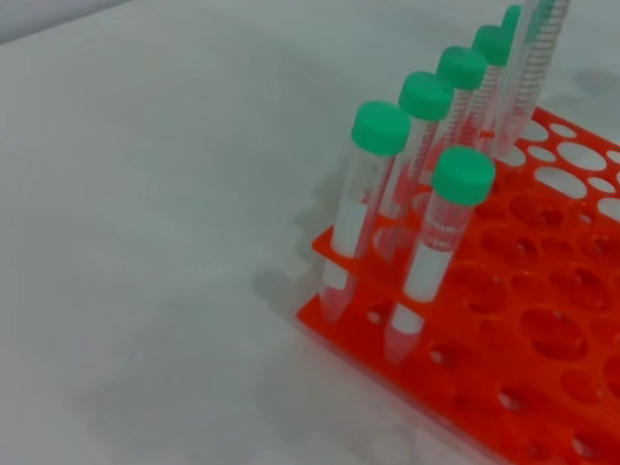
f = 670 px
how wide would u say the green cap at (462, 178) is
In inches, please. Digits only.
0.8
